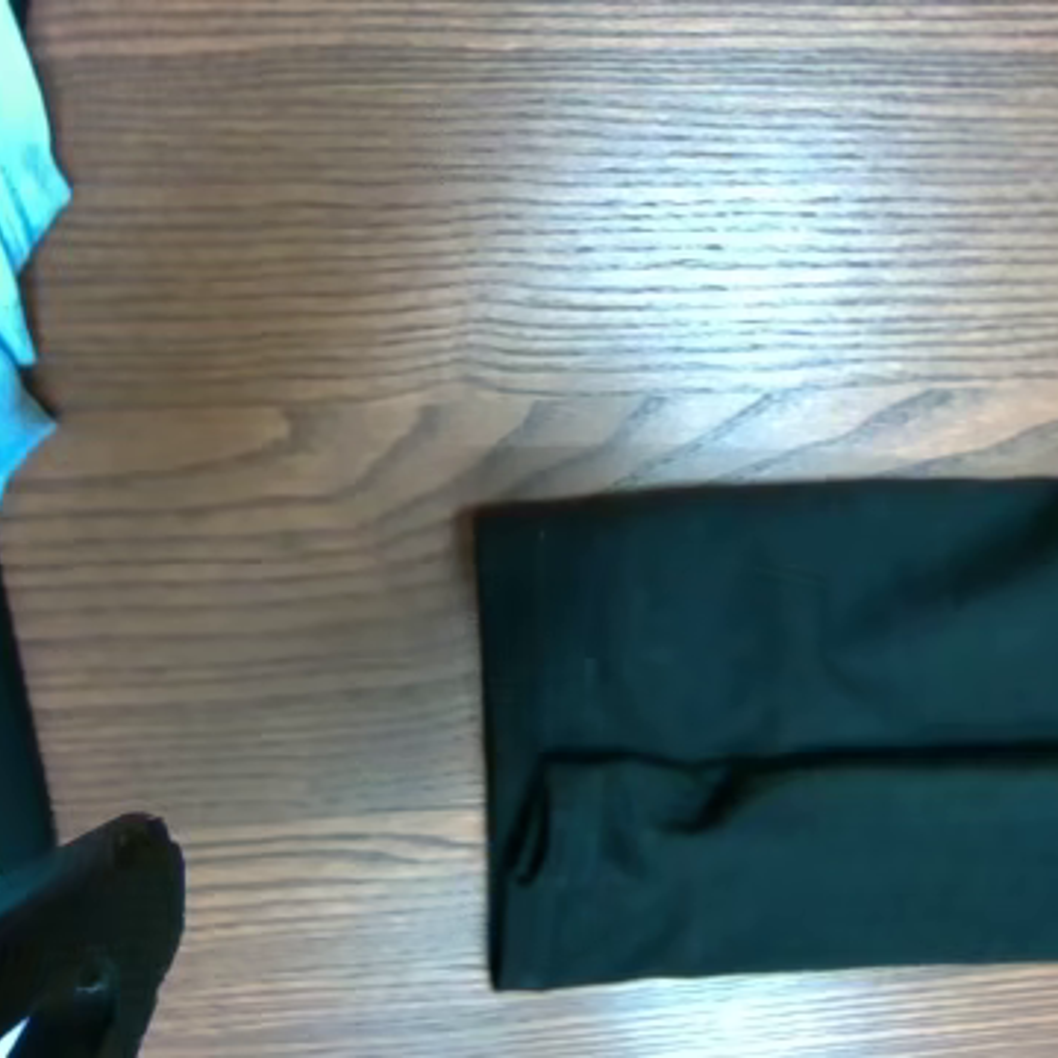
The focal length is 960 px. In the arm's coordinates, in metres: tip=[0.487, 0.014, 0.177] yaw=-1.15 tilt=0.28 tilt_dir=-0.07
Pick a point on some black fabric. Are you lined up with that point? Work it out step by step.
Black fabric: pixel (856, 689)
Where the gripper would land: (552, 517)
Gap right in the image ~ 0.093 m
Gap up in the image ~ -0.055 m
Image right, in the arm's axes = (cos(yaw), sin(yaw)) = (cos(-1.15), sin(-1.15)) = (0.408, -0.913)
Image up, in the arm's axes = (-sin(yaw), cos(yaw)) = (0.913, 0.408)
Move = gap right * image right + gap up * image up = 0.093 * (0.408, -0.913) + (-0.055) * (0.913, 0.408) = (-0.012, -0.107) m
Target = tip + move = (0.487, 0.014) + (-0.012, -0.107) = (0.475, -0.093) m
Length of the move = sqrt((-0.012)**2 + (-0.107)**2) = 0.108 m
Lined up (within 0.02 m)? 0.108 >= 0.02, so no
